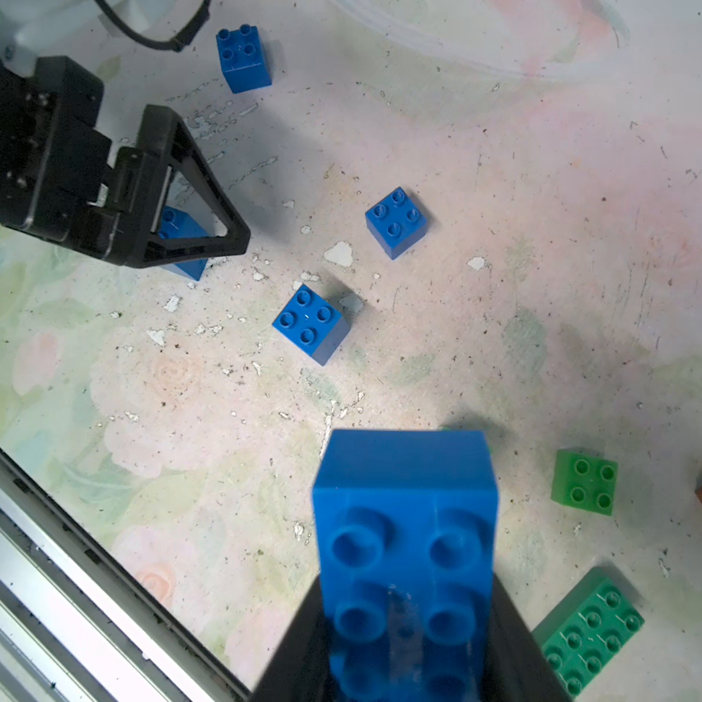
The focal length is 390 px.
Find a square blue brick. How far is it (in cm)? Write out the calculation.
Position in the image: (310, 323)
Endpoints: (296, 345), (329, 304)
Span in pixels = sqrt((329 - 296)^2 + (345 - 304)^2) = 53 px
True span: about 3.1 cm
Distance from the camera = focal length * true span / span in pixels = 390 * 3.1 / 53 = 22.8 cm
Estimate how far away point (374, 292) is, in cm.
29.0
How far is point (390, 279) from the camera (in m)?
0.29
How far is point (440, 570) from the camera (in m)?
0.07
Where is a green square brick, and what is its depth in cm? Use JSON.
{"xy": [584, 486], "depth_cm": 24.8}
